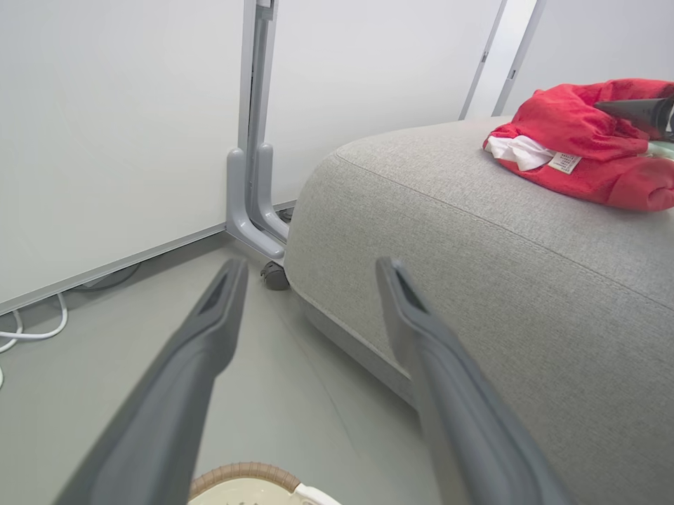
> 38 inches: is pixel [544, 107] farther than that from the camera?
No
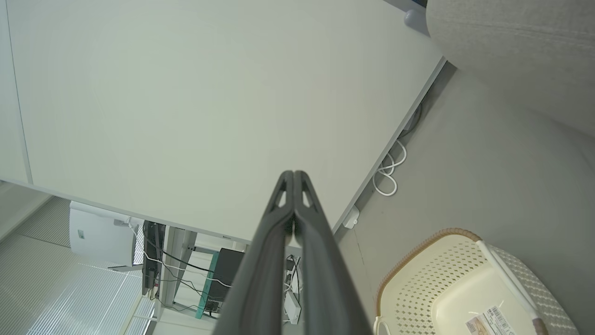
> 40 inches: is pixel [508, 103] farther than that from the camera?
No
